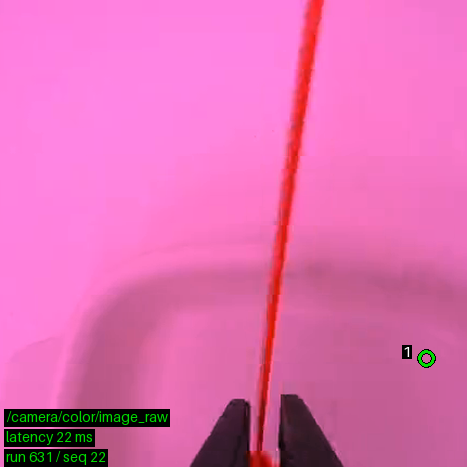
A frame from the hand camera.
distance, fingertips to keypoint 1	11.5 cm
